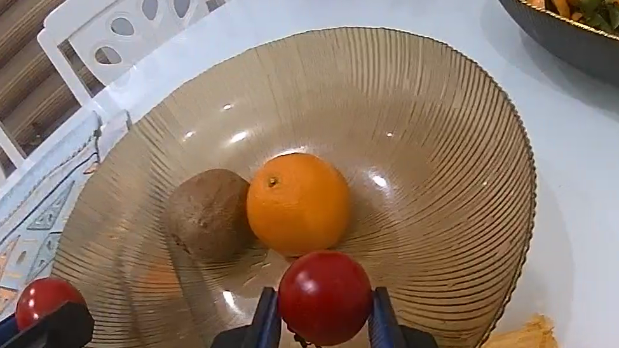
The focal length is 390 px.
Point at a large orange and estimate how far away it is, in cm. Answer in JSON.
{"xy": [298, 197], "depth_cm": 19.9}
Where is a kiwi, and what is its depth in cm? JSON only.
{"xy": [206, 209], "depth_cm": 22.2}
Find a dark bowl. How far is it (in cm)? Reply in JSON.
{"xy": [549, 31], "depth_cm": 20.3}
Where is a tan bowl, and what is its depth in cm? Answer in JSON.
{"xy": [429, 146], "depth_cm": 21.6}
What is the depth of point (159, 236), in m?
0.265
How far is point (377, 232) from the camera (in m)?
0.220
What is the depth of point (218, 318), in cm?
22.3
